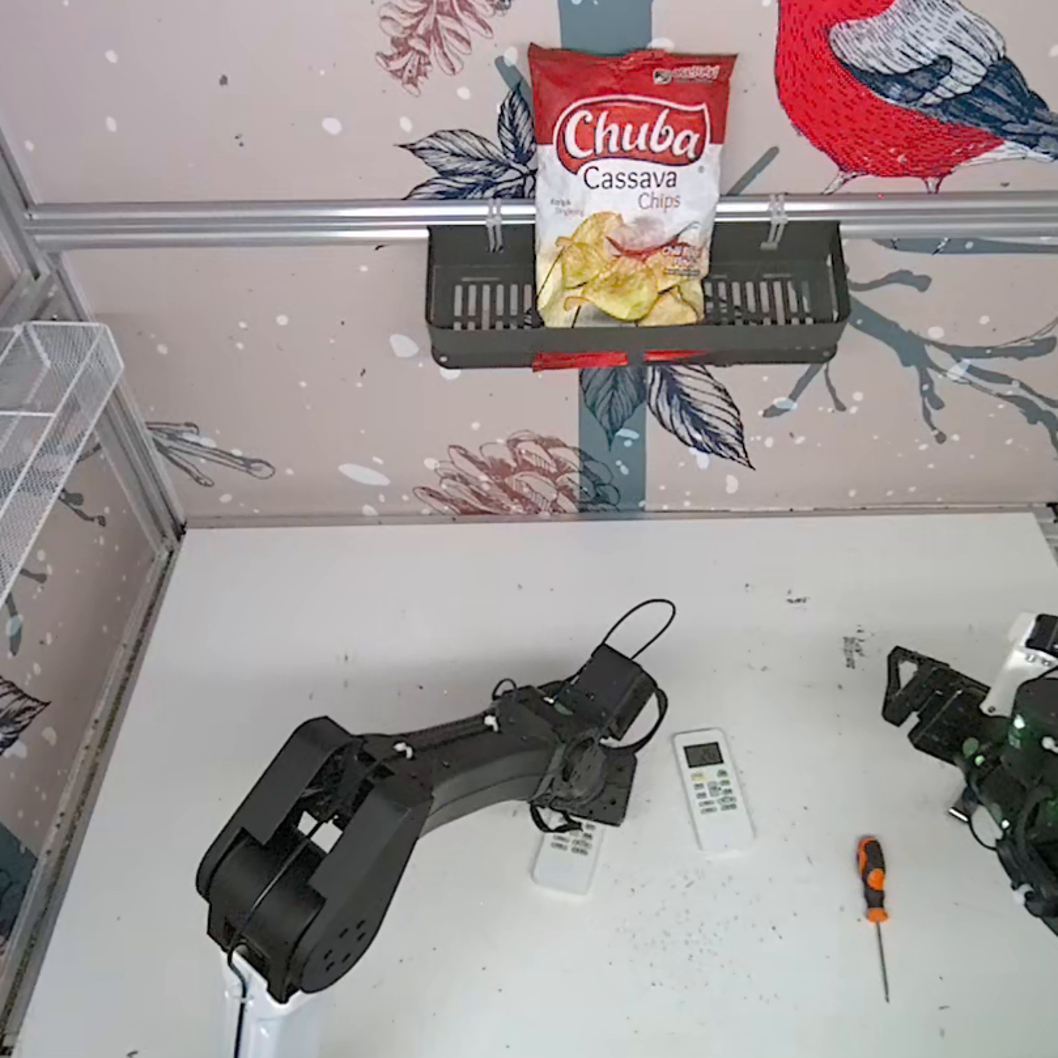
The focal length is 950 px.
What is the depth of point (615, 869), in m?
0.927
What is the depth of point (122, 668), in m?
1.153
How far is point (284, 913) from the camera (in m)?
0.510
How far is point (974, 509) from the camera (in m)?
1.281
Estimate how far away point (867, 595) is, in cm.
116.0
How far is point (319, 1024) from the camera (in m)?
0.595
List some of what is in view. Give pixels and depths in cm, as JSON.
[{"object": "orange black screwdriver", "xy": [870, 859], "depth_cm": 91.3}, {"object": "Chuba cassava chips bag", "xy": [625, 143], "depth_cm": 84.1}, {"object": "white remote control", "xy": [721, 818], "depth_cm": 94.9}]
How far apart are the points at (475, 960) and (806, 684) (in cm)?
46.9
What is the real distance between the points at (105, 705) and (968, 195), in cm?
109.8
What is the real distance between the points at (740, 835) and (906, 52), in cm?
74.9
